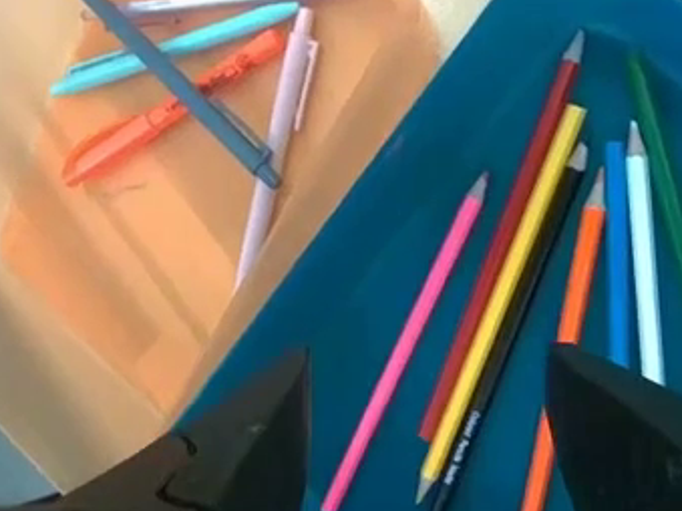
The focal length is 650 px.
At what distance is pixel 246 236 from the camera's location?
0.30 m

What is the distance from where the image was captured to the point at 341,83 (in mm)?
277

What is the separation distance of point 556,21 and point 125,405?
0.28 m

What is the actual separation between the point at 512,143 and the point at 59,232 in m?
0.24

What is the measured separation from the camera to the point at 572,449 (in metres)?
0.09

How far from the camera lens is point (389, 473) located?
289 mm

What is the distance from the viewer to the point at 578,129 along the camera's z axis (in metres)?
0.23

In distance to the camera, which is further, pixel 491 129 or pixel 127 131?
pixel 127 131

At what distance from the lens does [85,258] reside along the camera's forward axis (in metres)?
0.35

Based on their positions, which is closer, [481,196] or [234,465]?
[234,465]

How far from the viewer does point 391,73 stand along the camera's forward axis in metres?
0.26

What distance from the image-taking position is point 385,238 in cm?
27.2

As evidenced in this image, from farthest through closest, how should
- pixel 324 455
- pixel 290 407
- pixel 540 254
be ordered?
pixel 324 455 → pixel 540 254 → pixel 290 407

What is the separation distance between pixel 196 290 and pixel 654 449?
0.903ft

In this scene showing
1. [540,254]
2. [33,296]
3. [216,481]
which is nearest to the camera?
[216,481]

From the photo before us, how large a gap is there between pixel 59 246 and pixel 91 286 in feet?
0.10

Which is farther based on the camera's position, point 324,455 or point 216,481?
point 324,455

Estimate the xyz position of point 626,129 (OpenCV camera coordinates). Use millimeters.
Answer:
(103, -45, 231)

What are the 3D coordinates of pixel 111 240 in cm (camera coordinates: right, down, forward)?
(-11.8, -0.8, 34.2)

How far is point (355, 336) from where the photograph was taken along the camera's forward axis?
0.29m

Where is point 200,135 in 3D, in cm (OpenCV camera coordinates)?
(-6.6, -5.6, 31.0)

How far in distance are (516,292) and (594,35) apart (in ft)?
0.32

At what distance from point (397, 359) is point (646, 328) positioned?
0.325ft
